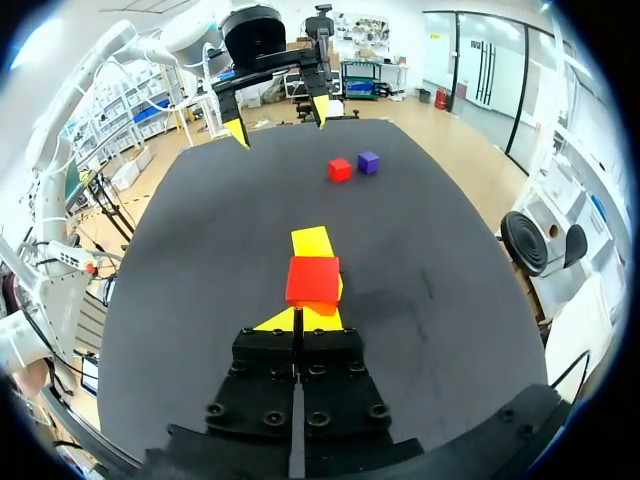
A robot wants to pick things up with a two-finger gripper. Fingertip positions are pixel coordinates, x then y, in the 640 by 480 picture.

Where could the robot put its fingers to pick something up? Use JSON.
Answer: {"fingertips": [[354, 170], [380, 161]]}

